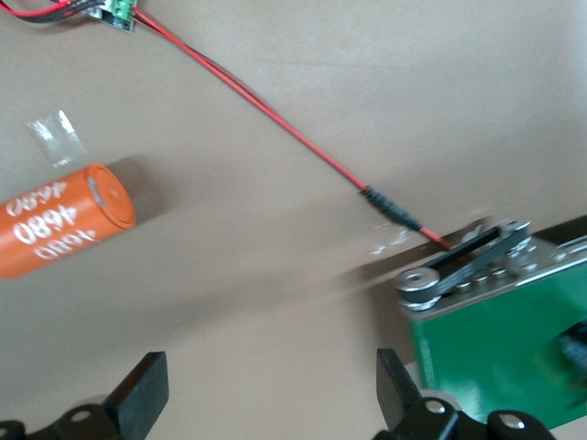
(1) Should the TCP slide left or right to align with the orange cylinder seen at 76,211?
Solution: left
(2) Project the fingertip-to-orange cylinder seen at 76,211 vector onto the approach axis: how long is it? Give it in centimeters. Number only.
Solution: 4.6
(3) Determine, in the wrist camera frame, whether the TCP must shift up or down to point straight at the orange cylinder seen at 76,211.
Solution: up
